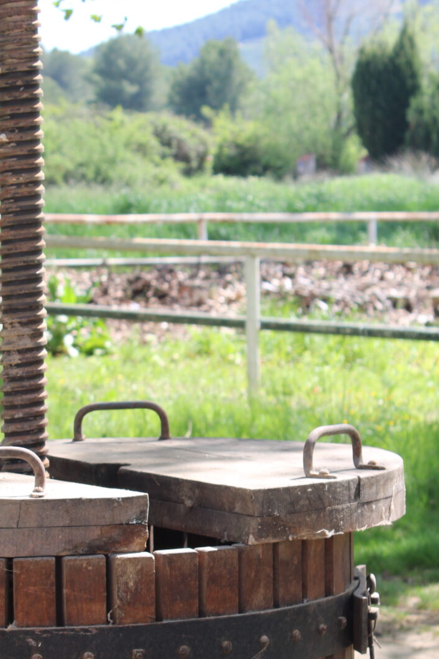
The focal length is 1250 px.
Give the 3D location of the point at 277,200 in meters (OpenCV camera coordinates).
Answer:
(1.40, -3.12, 30.50)

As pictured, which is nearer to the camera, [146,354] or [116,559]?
[116,559]

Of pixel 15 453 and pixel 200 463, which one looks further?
pixel 200 463

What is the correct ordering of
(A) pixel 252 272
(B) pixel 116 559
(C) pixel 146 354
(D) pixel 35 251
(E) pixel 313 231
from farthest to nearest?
(E) pixel 313 231, (C) pixel 146 354, (A) pixel 252 272, (D) pixel 35 251, (B) pixel 116 559

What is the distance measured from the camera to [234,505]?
2163mm

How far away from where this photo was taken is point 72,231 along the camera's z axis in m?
21.2

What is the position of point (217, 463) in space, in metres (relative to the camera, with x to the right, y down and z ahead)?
(0.00, 0.27, 2.56)

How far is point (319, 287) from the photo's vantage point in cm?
1461

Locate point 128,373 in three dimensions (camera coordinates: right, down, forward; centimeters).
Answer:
(-75, 36, 1035)

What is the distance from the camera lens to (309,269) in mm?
17471

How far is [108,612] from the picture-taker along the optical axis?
2.04 m

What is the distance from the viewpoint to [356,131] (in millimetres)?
53896

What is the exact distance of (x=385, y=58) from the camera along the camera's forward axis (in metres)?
48.7

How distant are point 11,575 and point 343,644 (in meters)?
0.67

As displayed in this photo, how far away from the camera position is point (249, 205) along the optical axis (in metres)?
28.8

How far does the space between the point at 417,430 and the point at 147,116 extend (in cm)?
5876

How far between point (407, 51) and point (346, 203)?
21936 mm

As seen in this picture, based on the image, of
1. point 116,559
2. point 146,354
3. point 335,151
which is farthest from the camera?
point 335,151

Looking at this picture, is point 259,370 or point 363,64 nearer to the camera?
point 259,370

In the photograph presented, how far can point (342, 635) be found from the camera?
2.32 meters

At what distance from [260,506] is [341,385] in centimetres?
707

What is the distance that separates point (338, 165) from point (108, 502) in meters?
66.7

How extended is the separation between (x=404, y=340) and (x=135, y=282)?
15.8 ft
